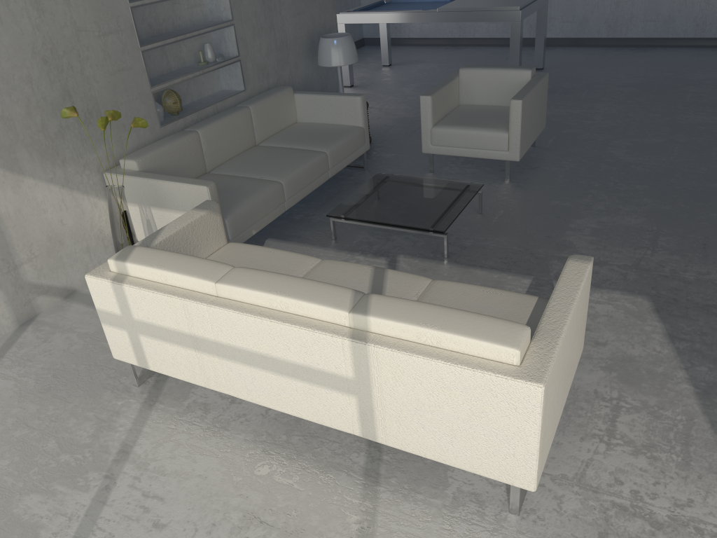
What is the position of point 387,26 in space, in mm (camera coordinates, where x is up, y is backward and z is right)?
(3105, -7946, 372)

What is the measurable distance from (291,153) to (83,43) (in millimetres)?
1447

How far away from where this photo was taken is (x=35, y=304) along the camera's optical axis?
3.45 meters

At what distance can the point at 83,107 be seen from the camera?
139 inches

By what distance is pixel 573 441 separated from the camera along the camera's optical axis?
2.33 m

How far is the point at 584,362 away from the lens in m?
2.72

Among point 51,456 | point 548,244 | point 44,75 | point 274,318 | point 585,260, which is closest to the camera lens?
point 274,318

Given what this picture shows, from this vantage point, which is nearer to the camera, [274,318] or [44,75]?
[274,318]

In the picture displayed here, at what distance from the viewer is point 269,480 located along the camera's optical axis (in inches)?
90.4

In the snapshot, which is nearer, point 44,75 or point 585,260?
point 585,260

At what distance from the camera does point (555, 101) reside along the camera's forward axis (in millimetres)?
6138

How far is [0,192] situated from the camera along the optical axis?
10.4 feet

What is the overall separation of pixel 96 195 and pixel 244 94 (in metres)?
1.54

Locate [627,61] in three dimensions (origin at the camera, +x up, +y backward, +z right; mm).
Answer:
(2442, -7305, 3167)

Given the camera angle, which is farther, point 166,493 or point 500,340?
point 166,493

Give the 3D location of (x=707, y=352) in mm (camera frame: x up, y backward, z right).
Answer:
(-362, -2706, 1521)

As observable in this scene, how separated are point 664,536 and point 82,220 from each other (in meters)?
3.28

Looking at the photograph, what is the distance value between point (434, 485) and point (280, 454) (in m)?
0.61

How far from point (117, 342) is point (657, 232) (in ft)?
9.92

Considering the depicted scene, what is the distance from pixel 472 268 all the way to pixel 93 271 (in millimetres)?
1970

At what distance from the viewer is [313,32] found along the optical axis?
17.8 feet

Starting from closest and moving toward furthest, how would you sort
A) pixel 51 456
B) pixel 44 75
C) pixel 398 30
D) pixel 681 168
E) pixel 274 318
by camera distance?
1. pixel 274 318
2. pixel 51 456
3. pixel 44 75
4. pixel 681 168
5. pixel 398 30

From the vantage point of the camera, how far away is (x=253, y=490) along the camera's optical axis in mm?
2265
